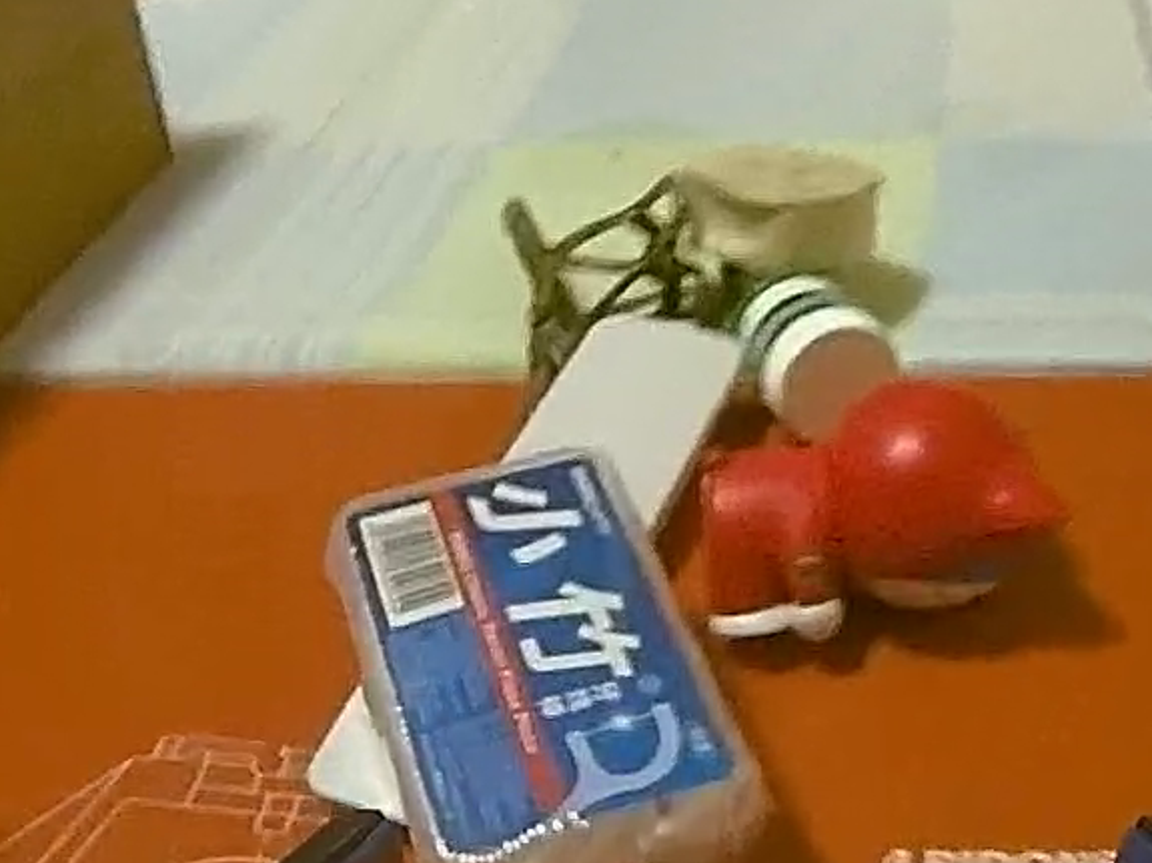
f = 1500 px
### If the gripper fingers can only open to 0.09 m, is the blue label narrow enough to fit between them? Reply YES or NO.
YES

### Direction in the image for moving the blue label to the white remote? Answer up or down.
up

